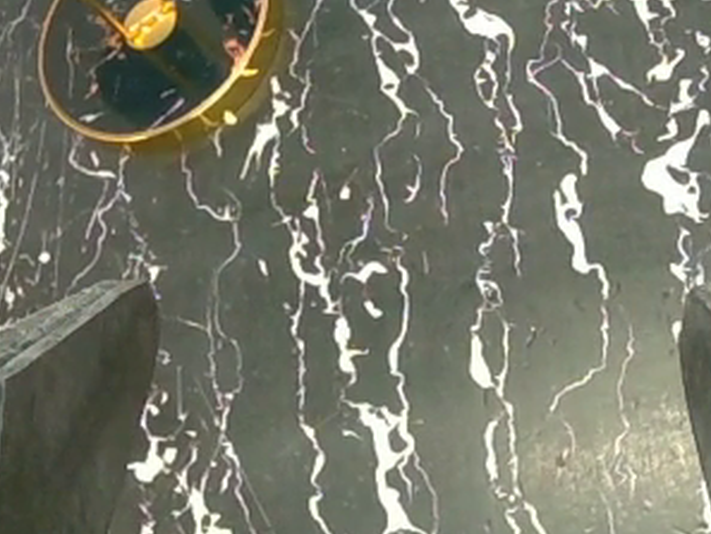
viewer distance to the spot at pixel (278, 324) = 50.6 centimetres.
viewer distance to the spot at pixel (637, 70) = 47.2 centimetres.
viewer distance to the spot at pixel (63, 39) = 59.5 centimetres.
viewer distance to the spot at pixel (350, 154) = 51.9 centimetres.
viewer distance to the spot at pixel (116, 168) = 57.4 centimetres.
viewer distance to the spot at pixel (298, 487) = 47.7 centimetres.
